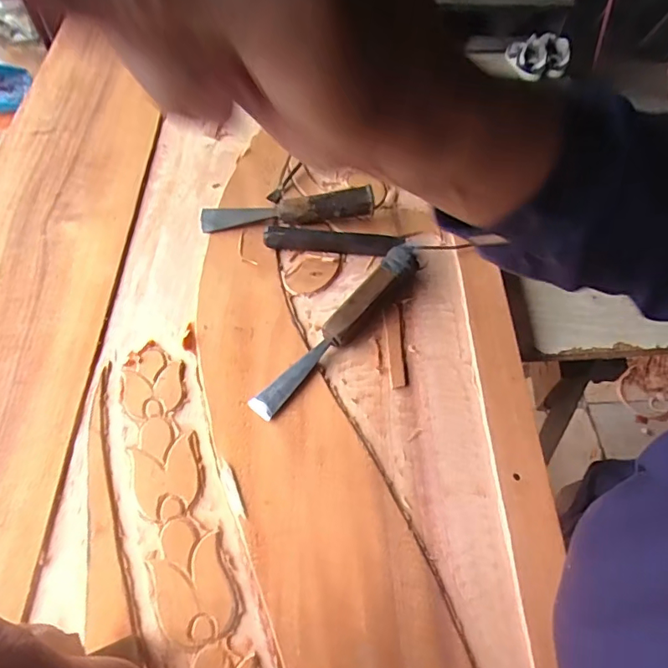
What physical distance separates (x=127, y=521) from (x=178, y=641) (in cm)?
9.8

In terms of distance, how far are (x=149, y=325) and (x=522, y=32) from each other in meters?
2.00

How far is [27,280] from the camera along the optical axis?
504 millimetres

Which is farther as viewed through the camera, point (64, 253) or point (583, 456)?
point (583, 456)

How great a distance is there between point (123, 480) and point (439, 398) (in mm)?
285

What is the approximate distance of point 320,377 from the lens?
0.47 meters

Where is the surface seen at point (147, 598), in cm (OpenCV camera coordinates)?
(-13.8, 19.6, 36.9)

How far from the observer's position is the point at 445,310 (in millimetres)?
520

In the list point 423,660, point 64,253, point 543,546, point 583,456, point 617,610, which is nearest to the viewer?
point 617,610

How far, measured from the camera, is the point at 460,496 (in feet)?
1.38

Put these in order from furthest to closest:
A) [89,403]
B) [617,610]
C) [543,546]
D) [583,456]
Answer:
[583,456] > [89,403] > [543,546] > [617,610]

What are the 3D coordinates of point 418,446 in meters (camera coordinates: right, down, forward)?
(0.075, 0.100, 0.441)

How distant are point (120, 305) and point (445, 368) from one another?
0.33 metres

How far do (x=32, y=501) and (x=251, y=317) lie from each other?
0.24 m

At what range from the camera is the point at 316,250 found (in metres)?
0.54

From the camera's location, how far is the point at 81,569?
1.239 ft

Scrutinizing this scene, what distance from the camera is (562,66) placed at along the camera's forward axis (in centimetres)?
184.8

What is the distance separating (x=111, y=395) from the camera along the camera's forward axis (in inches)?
17.71

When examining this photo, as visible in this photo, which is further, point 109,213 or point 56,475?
point 109,213

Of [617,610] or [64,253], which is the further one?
[64,253]

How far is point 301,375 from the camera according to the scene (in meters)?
0.46

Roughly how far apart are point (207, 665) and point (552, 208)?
0.37 metres

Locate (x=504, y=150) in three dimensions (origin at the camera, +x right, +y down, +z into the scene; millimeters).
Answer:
(65, -70, 190)
